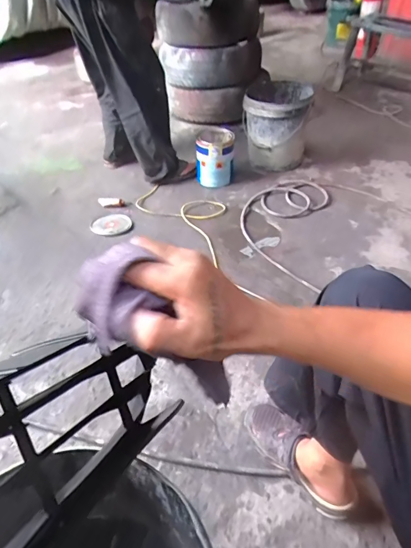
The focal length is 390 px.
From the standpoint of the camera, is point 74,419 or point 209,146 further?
point 209,146

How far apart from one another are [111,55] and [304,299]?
109.0cm

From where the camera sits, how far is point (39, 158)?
1.94 metres

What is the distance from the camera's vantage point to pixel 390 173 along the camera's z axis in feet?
5.49

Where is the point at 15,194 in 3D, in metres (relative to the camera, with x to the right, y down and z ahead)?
(-0.833, -0.348, 1.707)

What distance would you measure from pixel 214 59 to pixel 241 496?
1.92 m

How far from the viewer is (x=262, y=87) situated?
5.934ft

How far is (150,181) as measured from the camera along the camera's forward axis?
170.0cm

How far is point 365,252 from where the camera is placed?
134.0 centimetres

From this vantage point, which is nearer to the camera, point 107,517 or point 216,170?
point 107,517

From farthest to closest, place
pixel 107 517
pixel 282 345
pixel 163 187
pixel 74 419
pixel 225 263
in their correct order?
1. pixel 163 187
2. pixel 225 263
3. pixel 74 419
4. pixel 107 517
5. pixel 282 345

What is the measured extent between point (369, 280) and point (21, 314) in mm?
983

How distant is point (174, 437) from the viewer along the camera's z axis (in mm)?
868

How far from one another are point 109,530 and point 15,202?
1.55 meters

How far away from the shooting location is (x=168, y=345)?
29.7cm

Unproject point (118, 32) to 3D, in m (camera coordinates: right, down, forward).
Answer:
(-0.297, -0.828, 1.337)

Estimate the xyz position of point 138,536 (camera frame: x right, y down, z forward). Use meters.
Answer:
(-0.096, 0.375, 0.556)

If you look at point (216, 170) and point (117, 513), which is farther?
point (216, 170)

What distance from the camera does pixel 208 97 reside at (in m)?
2.03

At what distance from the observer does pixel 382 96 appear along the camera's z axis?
7.085 ft

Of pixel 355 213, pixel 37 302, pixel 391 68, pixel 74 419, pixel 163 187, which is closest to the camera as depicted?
pixel 74 419

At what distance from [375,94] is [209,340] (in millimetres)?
2368

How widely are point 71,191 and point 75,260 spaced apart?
50.0 cm
